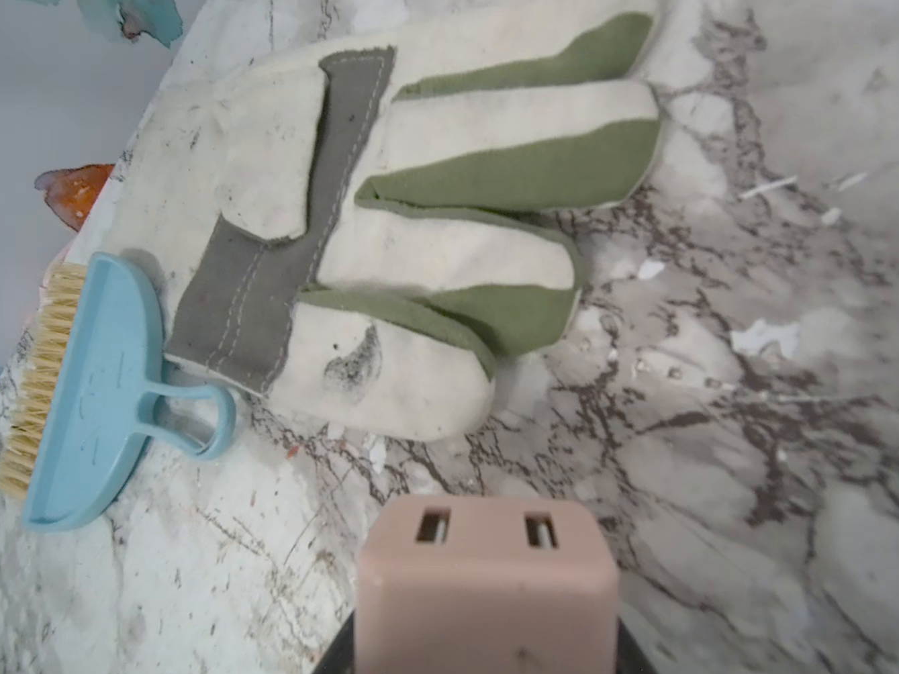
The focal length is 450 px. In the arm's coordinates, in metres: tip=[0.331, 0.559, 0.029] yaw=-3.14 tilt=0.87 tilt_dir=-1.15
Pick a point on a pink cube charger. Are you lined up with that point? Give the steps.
Pink cube charger: at (485, 579)
Going straight down, the gripper lands at: (472, 635)
Gap right in the image ≈ 0.017 m
Gap up in the image ≈ 0.014 m
Image right, in the arm's axes = (cos(yaw), sin(yaw)) = (cos(-3.14), sin(-3.14)) = (-1.000, -0.002)
Image up, in the arm's axes = (-sin(yaw), cos(yaw)) = (0.002, -1.000)
Move = gap right × image right + gap up × image up = 0.017 × (-1.000, -0.002) + 0.014 × (0.002, -1.000) = (-0.017, -0.014) m
Target = tip + move = (0.331, 0.559) + (-0.017, -0.014) = (0.314, 0.545) m
Distance to move = √((-0.017)² + (-0.014)²) = 0.022 m
Lined up (within 0.02 m)? 0.022 ≥ 0.02, so no
